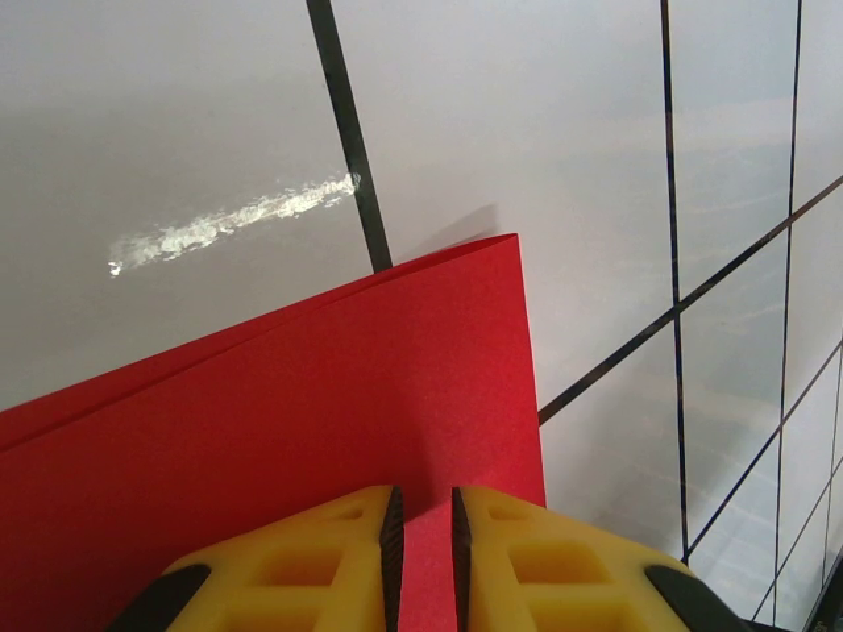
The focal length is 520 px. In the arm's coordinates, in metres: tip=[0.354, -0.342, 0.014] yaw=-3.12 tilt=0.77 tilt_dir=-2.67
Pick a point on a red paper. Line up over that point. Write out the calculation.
Red paper: pixel (390, 378)
Where the gripper would land: (416, 502)
Gap right in the picture ≈ -0.005 m
Gap up in the picture ≈ 0.025 m
Picture right, in the arm's axes = (cos(yaw), sin(yaw)) = (cos(-3.12), sin(-3.12)) = (-1.000, -0.022)
Picture up, in the arm's axes = (-sin(yaw), cos(yaw)) = (0.022, -1.000)
Move = gap right · picture right + gap up · picture up = -0.005 · (-1.000, -0.022) + 0.025 · (0.022, -1.000) = (0.006, -0.025) m
New position = tip + move = (0.354, -0.342) + (0.006, -0.025) = (0.360, -0.367) m
Length of the move = √(0.006² + (-0.025)²) = 0.026 m
Lined up to begin with (within 0.02 m)? 0.026 ≥ 0.02, so no
